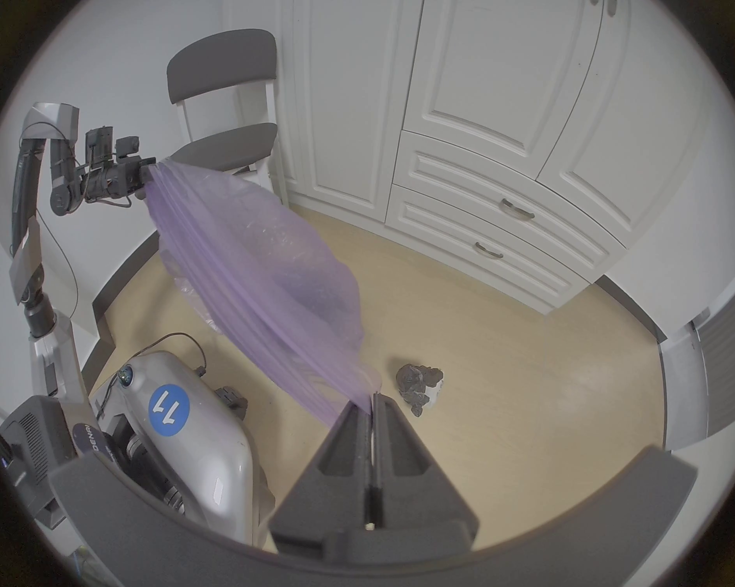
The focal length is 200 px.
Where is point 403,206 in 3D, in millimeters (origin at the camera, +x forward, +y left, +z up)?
(687, -127, 312)

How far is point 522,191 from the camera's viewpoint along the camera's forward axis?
1.454 feet

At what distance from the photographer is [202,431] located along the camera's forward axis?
0.232 meters

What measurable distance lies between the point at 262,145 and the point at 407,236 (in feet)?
1.941

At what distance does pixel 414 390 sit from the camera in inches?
16.65

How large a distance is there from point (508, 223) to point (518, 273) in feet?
0.697

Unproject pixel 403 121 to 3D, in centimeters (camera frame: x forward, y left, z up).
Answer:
(46.3, -10.2, 48.9)

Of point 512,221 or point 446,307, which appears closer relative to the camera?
point 512,221

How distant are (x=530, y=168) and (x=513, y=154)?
0.195 feet

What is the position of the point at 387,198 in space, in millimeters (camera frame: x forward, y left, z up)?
(696, -73, 344)

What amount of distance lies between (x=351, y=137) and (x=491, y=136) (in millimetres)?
424

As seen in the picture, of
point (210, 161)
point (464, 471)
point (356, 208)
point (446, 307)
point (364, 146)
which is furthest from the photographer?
point (356, 208)

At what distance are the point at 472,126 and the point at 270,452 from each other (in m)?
0.994

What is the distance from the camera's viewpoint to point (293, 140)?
0.653 meters

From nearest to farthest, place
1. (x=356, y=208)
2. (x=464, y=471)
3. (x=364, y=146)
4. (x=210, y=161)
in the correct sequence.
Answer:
(x=210, y=161), (x=464, y=471), (x=364, y=146), (x=356, y=208)

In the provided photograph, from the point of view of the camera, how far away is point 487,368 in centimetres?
58.0

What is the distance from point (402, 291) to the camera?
0.718 metres

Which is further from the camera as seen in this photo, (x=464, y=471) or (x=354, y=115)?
(x=354, y=115)

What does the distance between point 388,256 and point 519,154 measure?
1.852 ft

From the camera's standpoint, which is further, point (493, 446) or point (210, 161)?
point (493, 446)

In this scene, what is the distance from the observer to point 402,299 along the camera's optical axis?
2.296 ft

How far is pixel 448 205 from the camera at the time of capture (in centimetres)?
59.7

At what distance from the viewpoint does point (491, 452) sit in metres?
0.436
